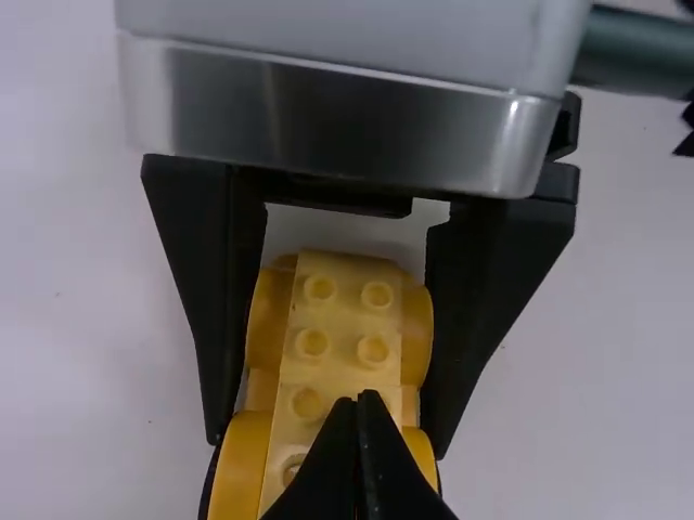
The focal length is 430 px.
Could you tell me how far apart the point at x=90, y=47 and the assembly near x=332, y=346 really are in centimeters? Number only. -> 21.2
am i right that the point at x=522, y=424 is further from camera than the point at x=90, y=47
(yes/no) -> no
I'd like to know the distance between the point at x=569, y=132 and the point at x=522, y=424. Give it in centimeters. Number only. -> 10.1
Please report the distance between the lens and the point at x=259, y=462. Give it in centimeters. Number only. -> 10.2
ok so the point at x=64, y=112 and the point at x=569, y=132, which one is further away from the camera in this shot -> point at x=64, y=112
